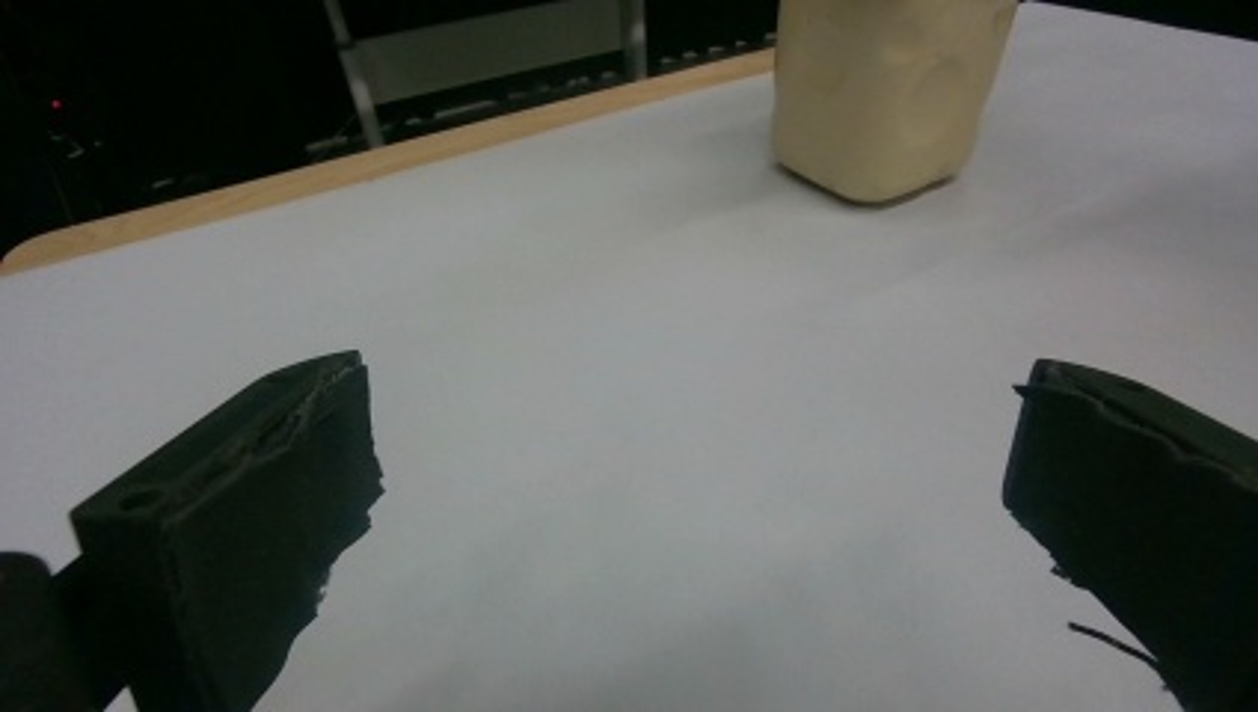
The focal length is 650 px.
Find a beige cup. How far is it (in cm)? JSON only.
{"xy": [888, 90], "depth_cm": 27.3}
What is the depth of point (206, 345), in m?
0.262
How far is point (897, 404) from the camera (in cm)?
21.7
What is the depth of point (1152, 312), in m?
0.246
